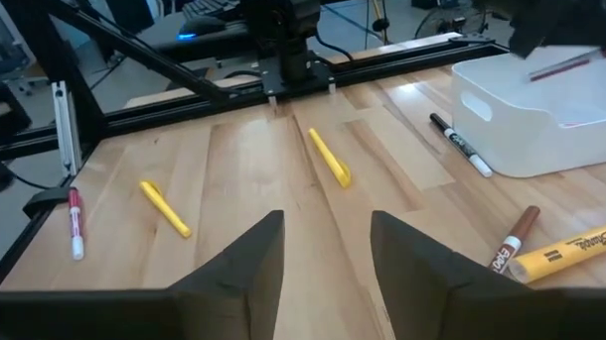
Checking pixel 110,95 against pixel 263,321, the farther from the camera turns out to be pixel 110,95.
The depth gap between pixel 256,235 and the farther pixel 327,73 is 0.489 m.
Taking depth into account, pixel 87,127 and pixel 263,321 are 0.584 m apart.
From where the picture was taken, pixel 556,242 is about 0.261 m away.
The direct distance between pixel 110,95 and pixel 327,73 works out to 3.403 m.
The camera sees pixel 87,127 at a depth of 0.528 m.
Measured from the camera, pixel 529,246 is 0.261 m away.
